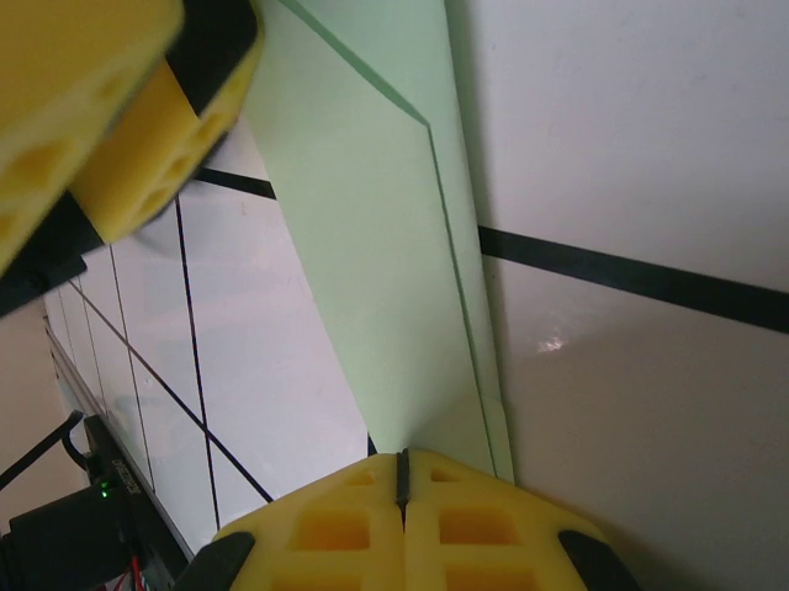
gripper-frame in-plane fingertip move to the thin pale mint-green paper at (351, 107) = Left 0.9 centimeters / up 6.5 centimeters.
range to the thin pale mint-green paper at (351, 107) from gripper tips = 6.9 centimeters.
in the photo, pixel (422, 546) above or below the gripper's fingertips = Below.
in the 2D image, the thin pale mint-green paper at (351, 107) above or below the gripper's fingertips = Above.
